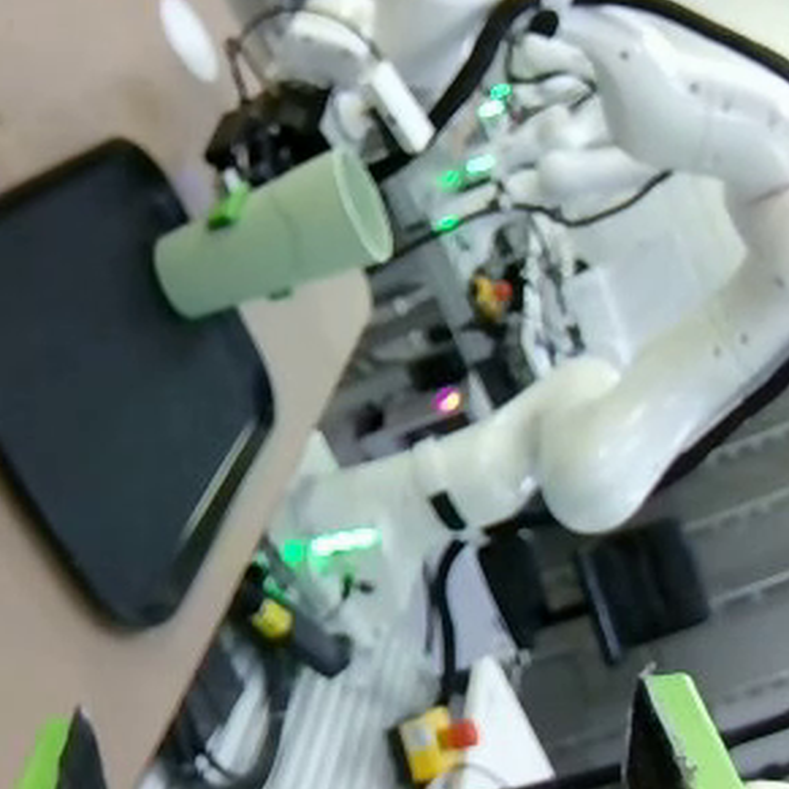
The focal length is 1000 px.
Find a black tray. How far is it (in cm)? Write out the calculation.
Location: (123, 413)
Endpoints: (12, 190), (202, 556)
Span in the image = sqrt((202 - 12)^2 + (556 - 190)^2) = 412 px
True span ≈ 26.3 cm
Distance = focal length * true span / span in the image = 1000 * 26.3 / 412 = 63.8 cm
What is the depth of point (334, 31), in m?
0.77
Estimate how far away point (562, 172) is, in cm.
240.1
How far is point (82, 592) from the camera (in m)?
0.53
